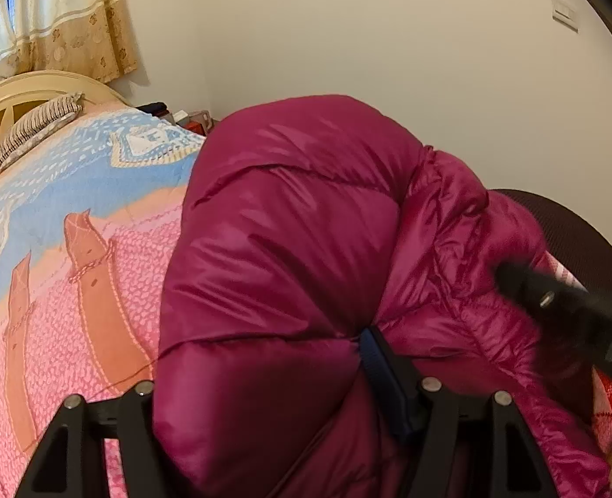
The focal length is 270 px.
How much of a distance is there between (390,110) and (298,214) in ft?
3.303

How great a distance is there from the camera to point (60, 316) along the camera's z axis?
5.61 inches

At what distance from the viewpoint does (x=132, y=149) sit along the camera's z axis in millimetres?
384

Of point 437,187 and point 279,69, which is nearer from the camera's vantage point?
point 437,187

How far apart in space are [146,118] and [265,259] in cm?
75.9

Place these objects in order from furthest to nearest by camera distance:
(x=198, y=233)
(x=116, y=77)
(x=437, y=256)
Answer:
(x=116, y=77) > (x=437, y=256) > (x=198, y=233)

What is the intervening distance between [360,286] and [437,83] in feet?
3.049

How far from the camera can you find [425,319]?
0.109m

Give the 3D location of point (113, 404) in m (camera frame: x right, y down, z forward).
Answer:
(-0.063, 0.051, 0.060)

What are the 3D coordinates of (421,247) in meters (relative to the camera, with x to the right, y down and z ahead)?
(0.053, -0.001, 0.114)

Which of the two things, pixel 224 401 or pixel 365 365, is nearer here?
pixel 224 401

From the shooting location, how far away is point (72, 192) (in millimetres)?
303

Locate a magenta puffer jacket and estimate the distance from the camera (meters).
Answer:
(291, 245), 0.089 meters

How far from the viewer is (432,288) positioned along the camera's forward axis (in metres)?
0.112

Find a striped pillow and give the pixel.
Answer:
(33, 127)

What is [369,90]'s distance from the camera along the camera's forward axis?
0.892 m

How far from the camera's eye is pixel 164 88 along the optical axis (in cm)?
135.8

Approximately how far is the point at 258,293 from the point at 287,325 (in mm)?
13

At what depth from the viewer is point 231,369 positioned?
6.3cm
